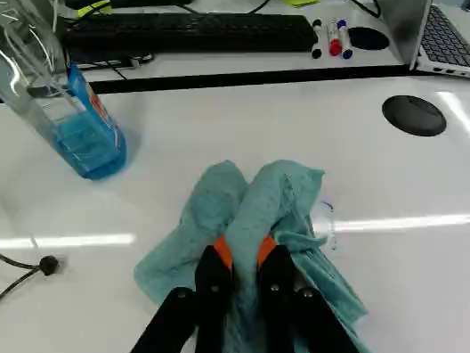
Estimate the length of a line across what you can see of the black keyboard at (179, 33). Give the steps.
Actual size ≈ 43.1 cm
Endpoints: (63, 36), (312, 30)
Apparent size = √((312 - 63)² + (36 - 30)²) = 249 px
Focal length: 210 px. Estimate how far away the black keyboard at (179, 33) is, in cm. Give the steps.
Depth = focal length · actual size / apparent size = 210 · 43.1 / 249 = 36.3 cm
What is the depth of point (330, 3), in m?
0.491
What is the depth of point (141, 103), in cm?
32.3
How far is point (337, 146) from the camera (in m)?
0.280
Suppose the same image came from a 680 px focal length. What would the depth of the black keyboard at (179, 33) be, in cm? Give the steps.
Depth = focal length · actual size / apparent size = 680 · 43.1 / 249 = 117.7 cm
